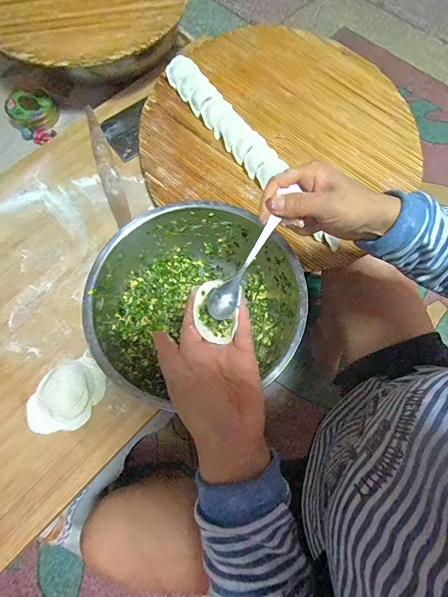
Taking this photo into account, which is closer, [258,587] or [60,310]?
[258,587]

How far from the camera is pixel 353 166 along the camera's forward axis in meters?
0.55

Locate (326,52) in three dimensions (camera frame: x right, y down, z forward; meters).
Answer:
(0.182, -0.438, 0.598)

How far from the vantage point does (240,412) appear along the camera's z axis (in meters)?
0.29

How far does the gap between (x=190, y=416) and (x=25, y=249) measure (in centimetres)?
40.5

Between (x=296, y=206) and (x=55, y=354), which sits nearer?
(x=296, y=206)

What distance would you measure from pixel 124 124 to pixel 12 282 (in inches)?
12.54

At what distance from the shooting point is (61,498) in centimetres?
42.3

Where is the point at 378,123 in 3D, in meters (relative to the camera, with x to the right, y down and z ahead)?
(0.262, -0.297, 0.567)

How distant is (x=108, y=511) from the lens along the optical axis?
441 mm

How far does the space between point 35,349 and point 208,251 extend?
26.6 centimetres

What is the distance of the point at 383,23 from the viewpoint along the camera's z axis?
4.572ft

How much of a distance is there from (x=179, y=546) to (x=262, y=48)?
773 mm

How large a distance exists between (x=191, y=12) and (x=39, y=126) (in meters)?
1.21

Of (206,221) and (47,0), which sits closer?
(206,221)

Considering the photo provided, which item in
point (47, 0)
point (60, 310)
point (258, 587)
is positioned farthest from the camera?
point (47, 0)

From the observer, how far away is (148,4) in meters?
0.56

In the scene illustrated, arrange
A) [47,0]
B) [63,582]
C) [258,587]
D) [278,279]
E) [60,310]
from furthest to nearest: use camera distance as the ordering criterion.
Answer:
[63,582], [47,0], [60,310], [278,279], [258,587]

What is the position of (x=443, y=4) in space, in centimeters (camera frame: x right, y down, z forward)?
(94.5, -126.4, 140.9)

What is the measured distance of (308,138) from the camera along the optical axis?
0.56 metres

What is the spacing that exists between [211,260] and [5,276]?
0.29 metres

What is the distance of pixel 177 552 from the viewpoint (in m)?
0.42

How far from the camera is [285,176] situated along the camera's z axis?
320 mm
